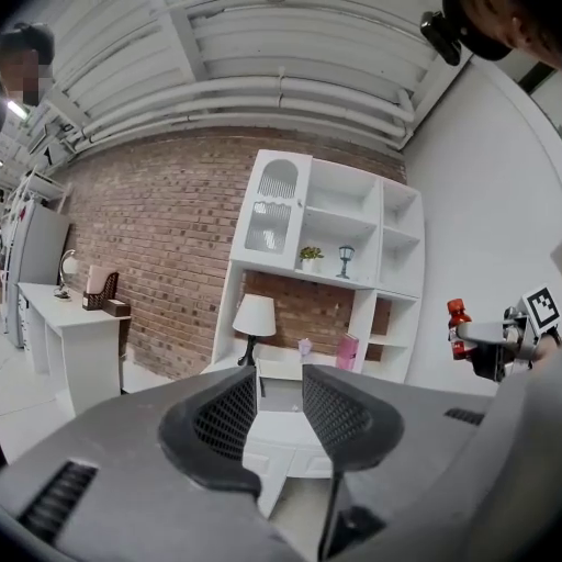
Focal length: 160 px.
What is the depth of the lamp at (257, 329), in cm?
74.5
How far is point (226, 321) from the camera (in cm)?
82.0
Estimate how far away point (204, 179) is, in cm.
111.3
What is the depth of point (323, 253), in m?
0.980
